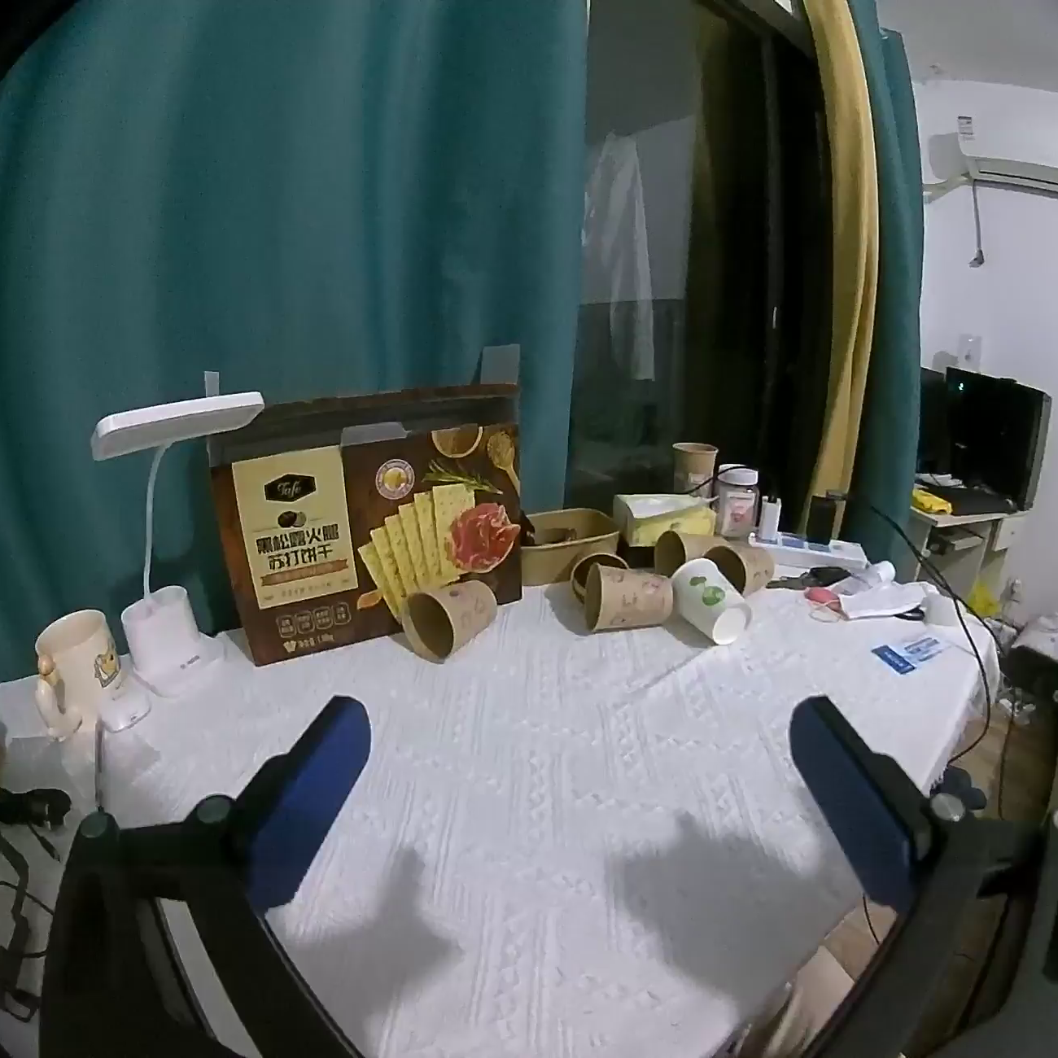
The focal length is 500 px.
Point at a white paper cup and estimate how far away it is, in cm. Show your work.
Location: (707, 601)
Endpoints: (678, 568), (736, 637)
Apparent size = √((736 - 678)² + (637 - 568)²) = 90 px
Real size ≈ 10.0 cm
Depth = focal length × real size / apparent size = 500 × 10.0 / 90 = 55.6 cm
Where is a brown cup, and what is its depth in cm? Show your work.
Location: (622, 596)
Endpoints: (629, 570), (629, 627)
Apparent size = 627 - 570 = 57 px
Real size ≈ 6.2 cm
Depth = focal length × real size / apparent size = 500 × 6.2 / 57 = 54.4 cm
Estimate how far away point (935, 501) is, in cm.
109.4
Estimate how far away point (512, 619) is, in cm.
57.1
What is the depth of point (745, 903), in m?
0.246
